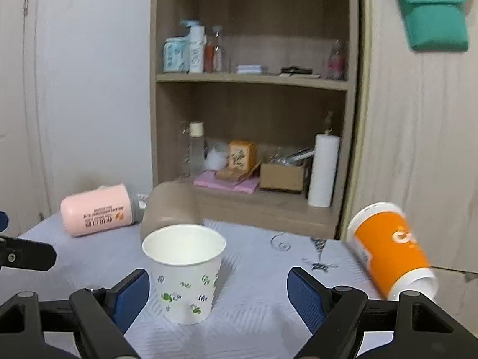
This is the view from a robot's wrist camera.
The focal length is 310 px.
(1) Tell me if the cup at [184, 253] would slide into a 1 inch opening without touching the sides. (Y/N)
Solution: N
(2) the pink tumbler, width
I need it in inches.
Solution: 2.4 inches
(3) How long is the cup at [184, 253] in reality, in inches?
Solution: 3.7 inches
